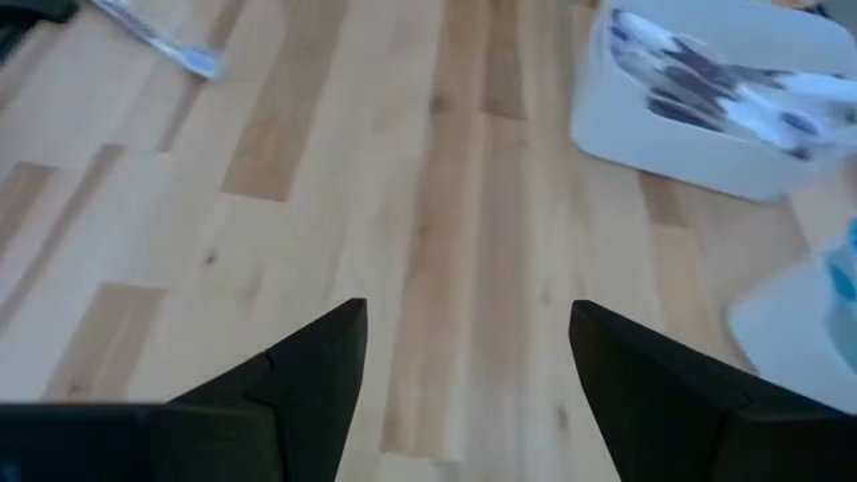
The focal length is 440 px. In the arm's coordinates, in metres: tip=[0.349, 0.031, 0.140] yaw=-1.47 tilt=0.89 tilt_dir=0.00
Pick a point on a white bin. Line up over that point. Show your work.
White bin: at (766, 35)
Going straight down, the gripper lands at: (410, 415)
Gap right in the picture ≈ 0.283 m
Gap up in the picture ≈ 0.294 m
Picture right, in the arm's axes = (cos(yaw), sin(yaw)) = (cos(-1.47), sin(-1.47)) = (0.101, -0.995)
Picture up, in the arm's axes = (-sin(yaw), cos(yaw)) = (0.995, 0.101)
Move = gap right × picture right + gap up × picture up = 0.283 × (0.101, -0.995) + 0.294 × (0.995, 0.101) = (0.321, -0.252) m
New position = tip + move = (0.349, 0.031) + (0.321, -0.252) = (0.670, -0.221) m
Length of the move = √(0.321² + (-0.252)²) = 0.408 m
Lined up before the move (within 0.02 m)? 0.408 ≥ 0.02, so no
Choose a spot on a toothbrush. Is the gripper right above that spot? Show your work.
Toothbrush: at (197, 59)
Going straight down, the gripper lands at: (410, 415)
Gap right in the picture ≈ -0.177 m
Gap up in the picture ≈ 0.256 m
Picture right, in the arm's axes = (cos(yaw), sin(yaw)) = (cos(-1.47), sin(-1.47)) = (0.101, -0.995)
Picture up, in the arm's axes = (-sin(yaw), cos(yaw)) = (0.995, 0.101)
Move = gap right × picture right + gap up × picture up = -0.177 × (0.101, -0.995) + 0.256 × (0.995, 0.101) = (0.237, 0.202) m
New position = tip + move = (0.349, 0.031) + (0.237, 0.202) = (0.586, 0.233) m
Length of the move = √(0.237² + 0.202²) = 0.311 m
Lined up (within 0.02 m)? 0.311 ≥ 0.02, so no
